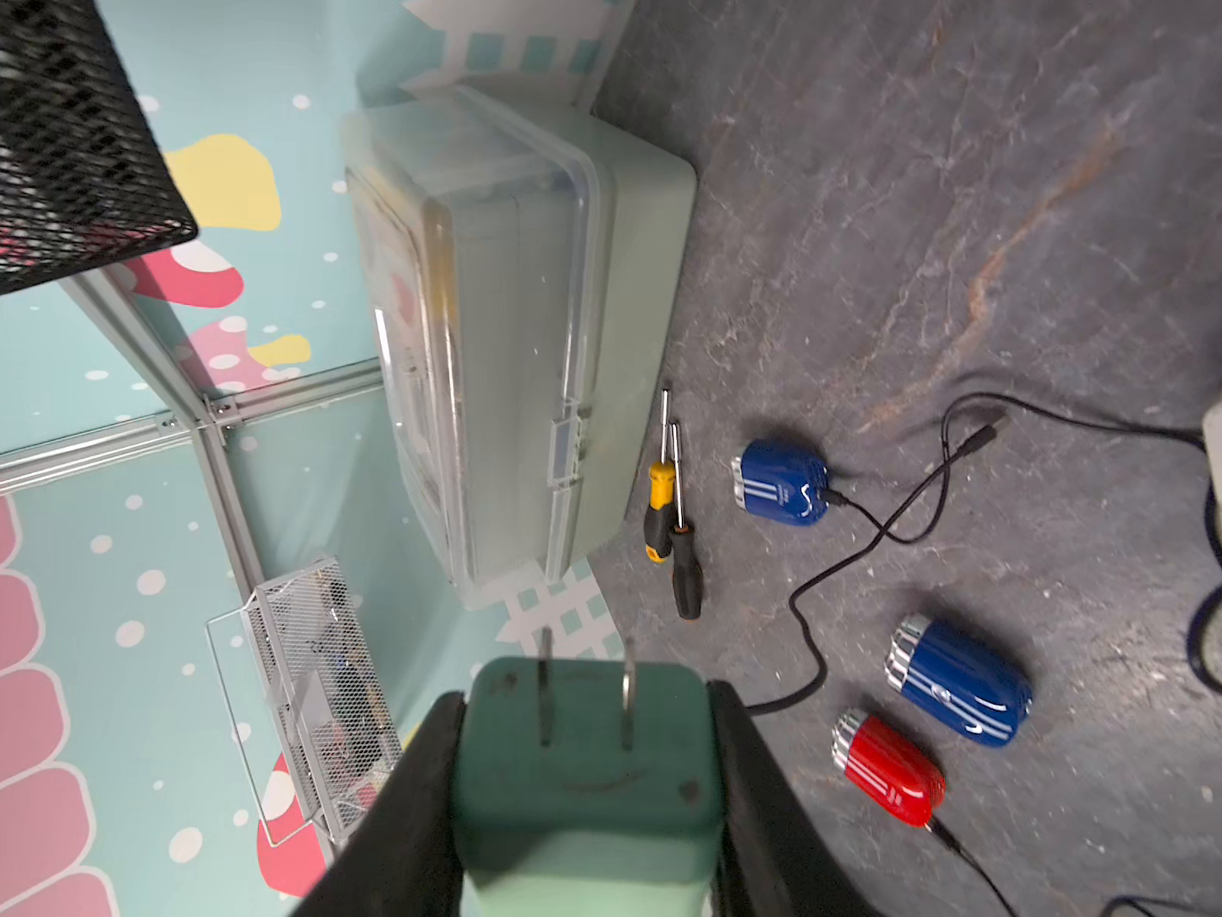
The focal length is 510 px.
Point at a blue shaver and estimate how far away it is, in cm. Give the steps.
Location: (944, 670)
Opposite edges: (934, 716), (979, 644)
Apparent size = sqrt((979 - 934)^2 + (716 - 644)^2) = 85 px
Physical size ≈ 5.0 cm
Distance from the camera = focal length * physical size / apparent size = 510 * 5.0 / 85 = 30.0 cm
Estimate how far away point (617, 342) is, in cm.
41.5
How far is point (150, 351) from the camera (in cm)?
51.8
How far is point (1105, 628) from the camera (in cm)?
25.8
